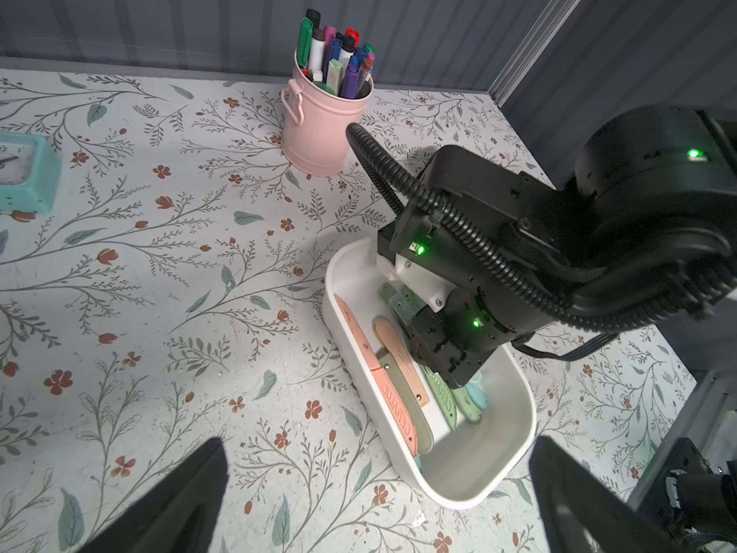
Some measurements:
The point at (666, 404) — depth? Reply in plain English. As far as I can tell, the point at (666, 404) is 48.8 centimeters from the camera.
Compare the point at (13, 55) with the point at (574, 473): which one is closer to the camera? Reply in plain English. Between the point at (13, 55) and the point at (574, 473), the lens is nearest to the point at (574, 473).
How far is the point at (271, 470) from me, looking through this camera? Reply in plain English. The point at (271, 470) is at a depth of 26.6 centimeters.
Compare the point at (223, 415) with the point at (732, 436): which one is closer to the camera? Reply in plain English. Comparing the point at (223, 415) with the point at (732, 436), the nearer to the camera is the point at (223, 415).
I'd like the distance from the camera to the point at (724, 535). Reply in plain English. The estimated depth of the point at (724, 535) from the camera is 35.6 centimeters.
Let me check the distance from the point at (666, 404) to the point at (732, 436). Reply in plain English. As the crow flies, the point at (666, 404) to the point at (732, 436) is 15.9 centimeters.
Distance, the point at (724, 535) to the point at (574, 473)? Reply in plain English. A straight line from the point at (724, 535) to the point at (574, 473) would be 52.9 centimeters long.
